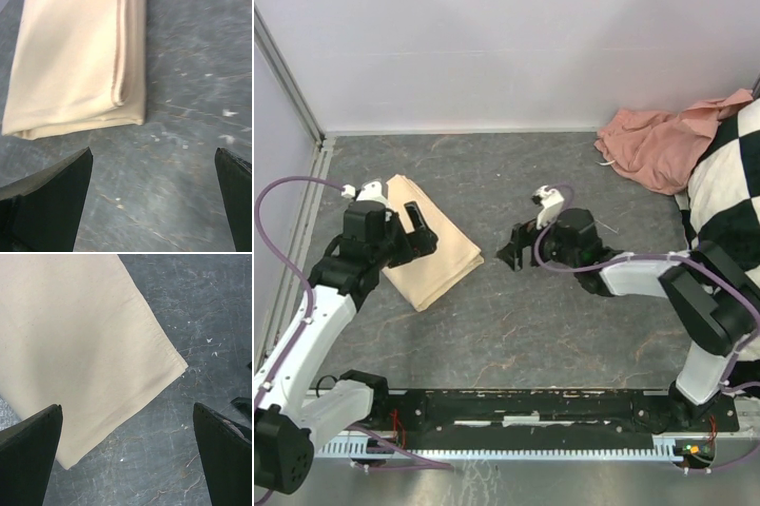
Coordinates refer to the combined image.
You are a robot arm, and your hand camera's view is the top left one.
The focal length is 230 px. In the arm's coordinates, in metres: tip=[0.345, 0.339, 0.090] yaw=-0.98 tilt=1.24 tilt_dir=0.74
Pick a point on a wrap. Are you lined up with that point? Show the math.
Wrap: pixel (75, 68)
Going straight down, the gripper lands at: (185, 167)
Gap right in the picture ≈ -0.106 m
Gap up in the picture ≈ 0.107 m
Picture right, in the arm's axes = (cos(yaw), sin(yaw)) = (cos(-0.98), sin(-0.98)) = (0.557, -0.830)
Picture up, in the arm's axes = (-sin(yaw), cos(yaw)) = (0.830, 0.557)
Move = gap right × picture right + gap up × picture up = -0.106 × (0.557, -0.830) + 0.107 × (0.830, 0.557) = (0.030, 0.148) m
Goal = tip + move = (0.345, 0.339) + (0.030, 0.148) = (0.375, 0.487) m
Distance to move = √(0.030² + 0.148²) = 0.151 m
Lined up (within 0.02 m)? 0.151 ≥ 0.02, so no
